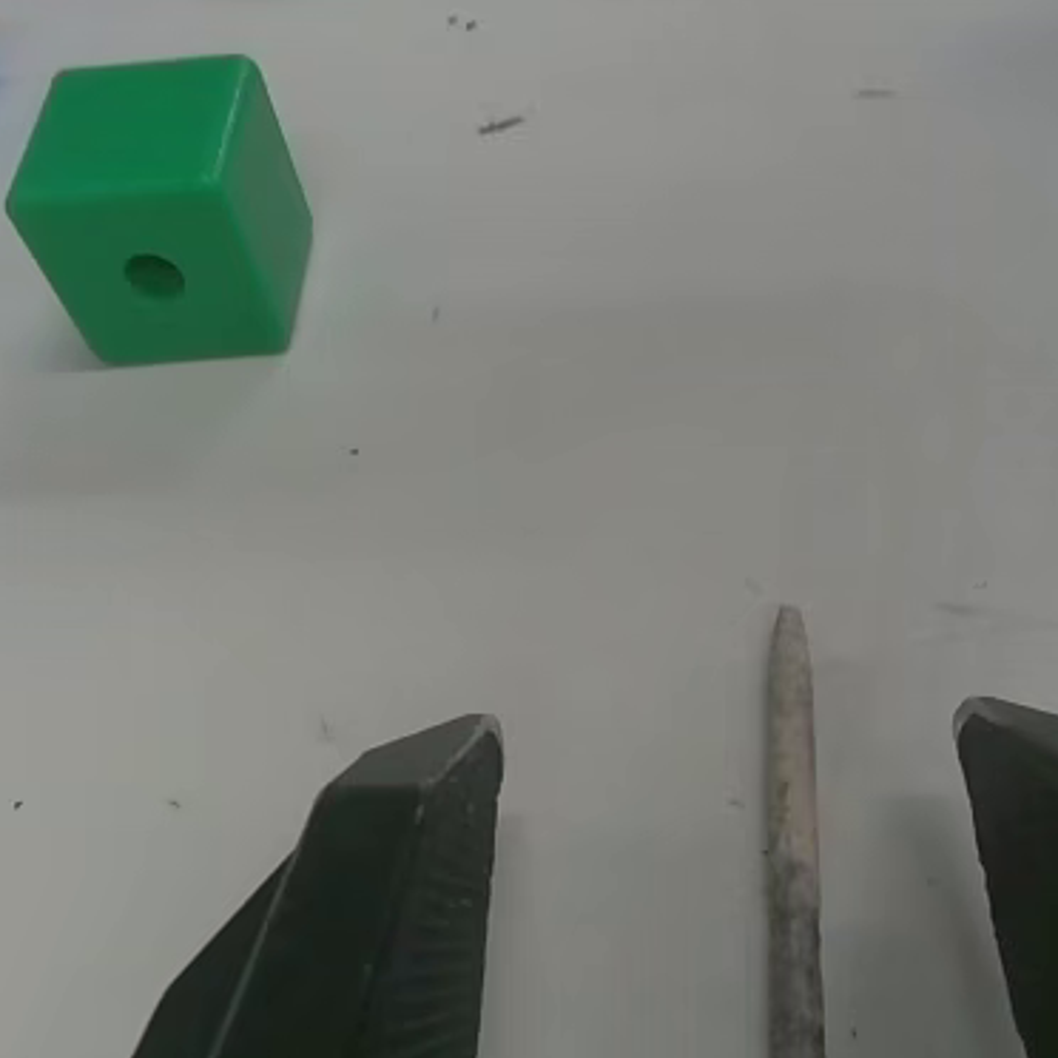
Operator: Test: the green block width greater than 21 mm? Write 1 for yes and 0 for no.
Robot: 1
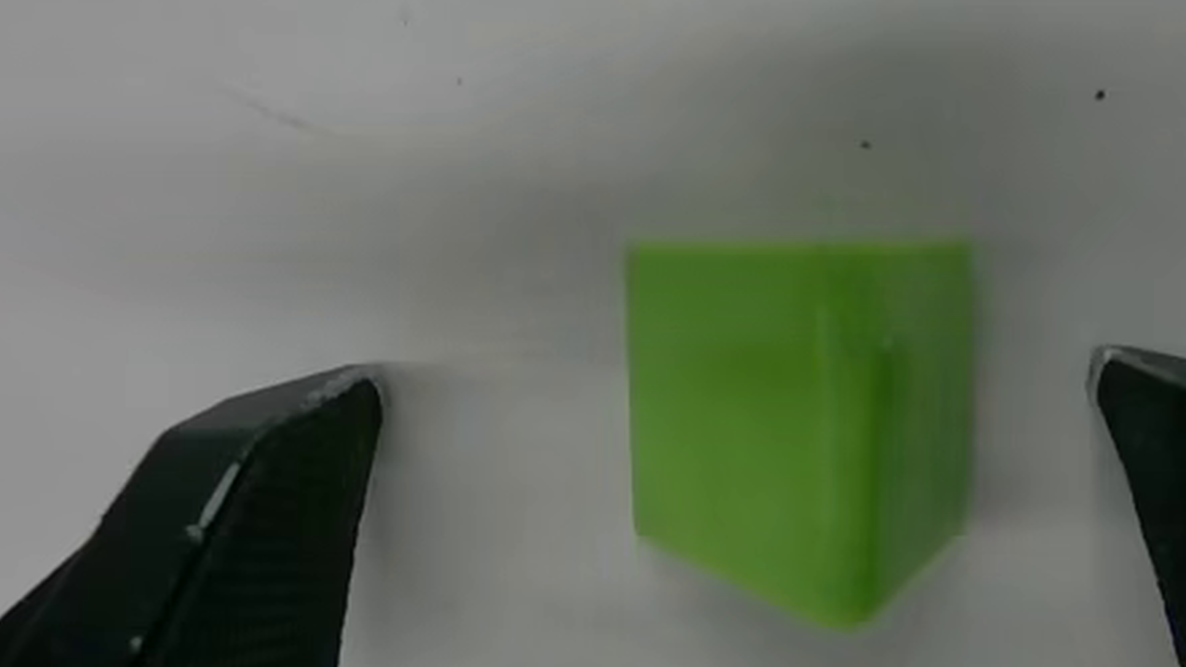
Operator: Test: the lime green block width greater than 15 mm? Write 1 for yes and 0 for no.
Robot: 1
